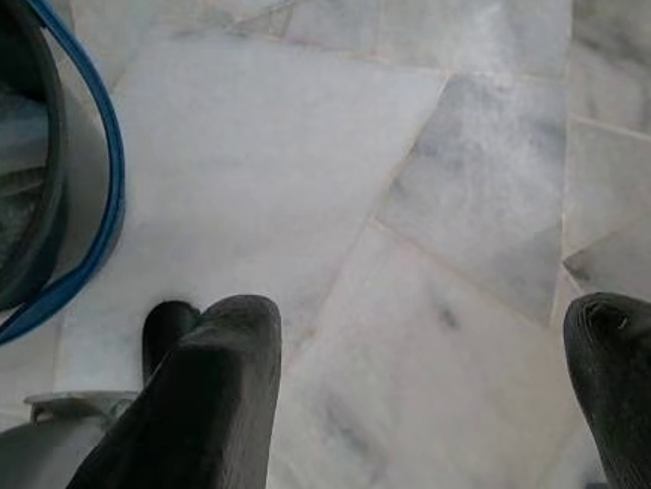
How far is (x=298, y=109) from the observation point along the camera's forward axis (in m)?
0.660

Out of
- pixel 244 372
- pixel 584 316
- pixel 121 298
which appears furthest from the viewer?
pixel 121 298

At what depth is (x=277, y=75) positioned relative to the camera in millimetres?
660

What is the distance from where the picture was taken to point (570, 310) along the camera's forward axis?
9.9 centimetres

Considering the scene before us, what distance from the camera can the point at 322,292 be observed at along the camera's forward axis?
2.136ft

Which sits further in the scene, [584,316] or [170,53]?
[170,53]

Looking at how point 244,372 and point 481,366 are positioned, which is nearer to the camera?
point 244,372

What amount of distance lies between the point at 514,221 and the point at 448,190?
0.082m

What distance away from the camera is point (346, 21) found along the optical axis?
2.195 feet

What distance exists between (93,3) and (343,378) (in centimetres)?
47.4

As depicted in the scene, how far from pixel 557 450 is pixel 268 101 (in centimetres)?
49.7

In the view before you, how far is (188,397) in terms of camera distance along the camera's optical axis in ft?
0.211

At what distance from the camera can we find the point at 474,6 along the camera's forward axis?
679 millimetres

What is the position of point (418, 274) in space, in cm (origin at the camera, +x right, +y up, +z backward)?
(10.2, -3.4, -66.0)

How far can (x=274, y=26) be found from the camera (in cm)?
66.3

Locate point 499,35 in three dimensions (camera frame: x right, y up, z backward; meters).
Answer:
(0.194, 0.231, -0.679)

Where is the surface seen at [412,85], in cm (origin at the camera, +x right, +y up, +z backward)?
(9.6, 17.3, -67.0)

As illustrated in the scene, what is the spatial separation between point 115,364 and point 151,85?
0.295 m

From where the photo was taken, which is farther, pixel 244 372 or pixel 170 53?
pixel 170 53

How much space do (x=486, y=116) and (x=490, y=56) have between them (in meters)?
0.067

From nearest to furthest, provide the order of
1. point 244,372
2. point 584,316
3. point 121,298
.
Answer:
1. point 244,372
2. point 584,316
3. point 121,298

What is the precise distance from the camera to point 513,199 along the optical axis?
0.670 meters

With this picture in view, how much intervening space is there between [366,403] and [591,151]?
0.377m
